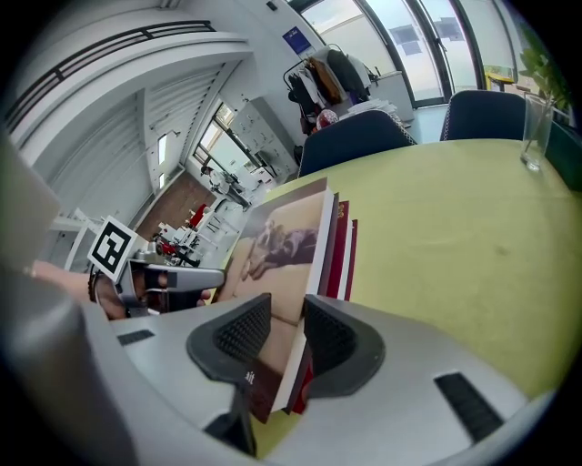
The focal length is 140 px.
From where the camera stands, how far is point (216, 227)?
4.016 m

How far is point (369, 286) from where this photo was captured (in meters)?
0.159

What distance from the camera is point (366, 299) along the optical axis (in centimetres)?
15.1

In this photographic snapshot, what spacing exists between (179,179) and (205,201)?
4.910 ft

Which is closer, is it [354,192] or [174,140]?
[354,192]

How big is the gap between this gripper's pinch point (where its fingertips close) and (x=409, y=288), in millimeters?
153

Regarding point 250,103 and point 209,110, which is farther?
point 209,110

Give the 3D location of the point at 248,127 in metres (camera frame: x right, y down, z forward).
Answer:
(-0.868, -2.083, 2.421)

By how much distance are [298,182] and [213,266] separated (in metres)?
3.262

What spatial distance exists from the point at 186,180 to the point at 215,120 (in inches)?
125.38

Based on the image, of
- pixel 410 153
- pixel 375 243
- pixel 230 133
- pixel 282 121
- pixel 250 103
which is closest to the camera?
pixel 375 243

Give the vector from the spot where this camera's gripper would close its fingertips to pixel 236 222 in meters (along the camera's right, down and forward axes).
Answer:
(-1.411, -0.203, 3.385)

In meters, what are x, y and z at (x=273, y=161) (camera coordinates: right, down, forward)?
(-0.401, -1.545, 2.992)

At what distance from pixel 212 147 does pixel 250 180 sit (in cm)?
194.8

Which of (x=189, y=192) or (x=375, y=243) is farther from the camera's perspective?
(x=189, y=192)

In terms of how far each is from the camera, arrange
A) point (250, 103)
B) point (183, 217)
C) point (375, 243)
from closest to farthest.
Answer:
point (375, 243)
point (250, 103)
point (183, 217)

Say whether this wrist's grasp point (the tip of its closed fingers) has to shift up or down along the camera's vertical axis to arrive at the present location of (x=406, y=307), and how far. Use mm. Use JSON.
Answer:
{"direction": "down", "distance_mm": 38}

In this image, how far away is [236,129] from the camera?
2528mm

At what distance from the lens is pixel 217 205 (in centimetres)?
505.0

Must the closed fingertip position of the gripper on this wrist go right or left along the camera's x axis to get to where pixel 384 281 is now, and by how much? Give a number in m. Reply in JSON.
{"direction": "right", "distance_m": 0.128}

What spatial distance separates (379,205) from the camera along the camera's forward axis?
0.721 ft

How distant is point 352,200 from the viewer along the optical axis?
26.6 cm

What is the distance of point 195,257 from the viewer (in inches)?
157.69

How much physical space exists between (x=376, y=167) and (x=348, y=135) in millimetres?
148

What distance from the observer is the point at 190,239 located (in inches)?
135.64

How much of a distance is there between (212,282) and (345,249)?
0.180m

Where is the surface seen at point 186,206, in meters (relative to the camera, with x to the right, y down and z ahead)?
(-4.385, -0.932, 4.979)
